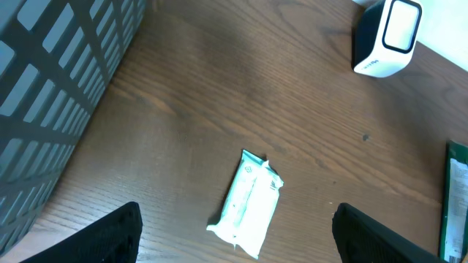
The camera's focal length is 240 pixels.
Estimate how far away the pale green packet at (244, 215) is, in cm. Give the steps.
True size ≈ 12.4 cm
Edges: (231, 243), (268, 165)
Apparent size = √((268 - 231)² + (243 - 165)²) = 86 px
Distance from the camera = focal length · true size / apparent size = 240 · 12.4 / 86 = 34.6 cm
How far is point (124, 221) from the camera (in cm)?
8.4
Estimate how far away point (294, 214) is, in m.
0.381
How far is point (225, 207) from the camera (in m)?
0.327
